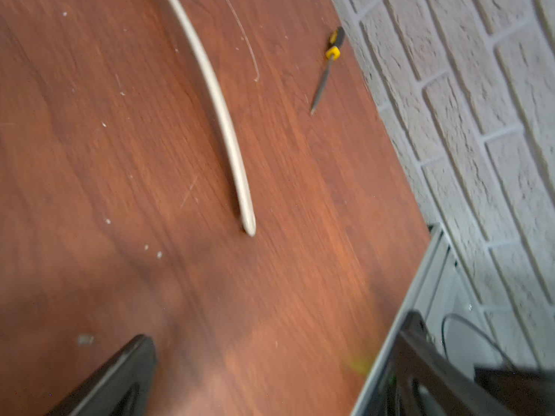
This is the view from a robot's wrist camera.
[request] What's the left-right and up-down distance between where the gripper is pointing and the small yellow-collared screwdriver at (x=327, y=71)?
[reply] right 6.1cm; up 7.7cm
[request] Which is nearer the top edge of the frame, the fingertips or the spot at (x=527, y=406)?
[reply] the fingertips
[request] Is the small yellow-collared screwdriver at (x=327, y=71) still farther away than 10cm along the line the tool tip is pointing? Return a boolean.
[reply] true
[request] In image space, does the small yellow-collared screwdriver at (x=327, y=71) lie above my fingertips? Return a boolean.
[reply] true
